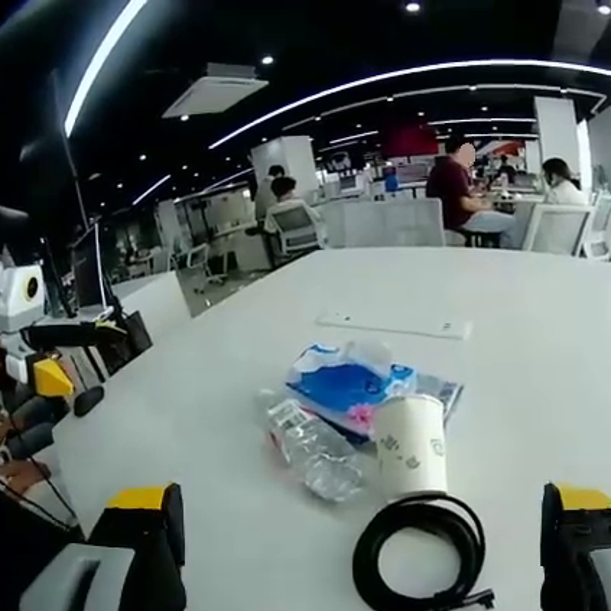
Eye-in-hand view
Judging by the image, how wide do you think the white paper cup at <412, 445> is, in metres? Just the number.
0.060

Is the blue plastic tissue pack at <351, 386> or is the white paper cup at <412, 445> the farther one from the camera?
blue plastic tissue pack

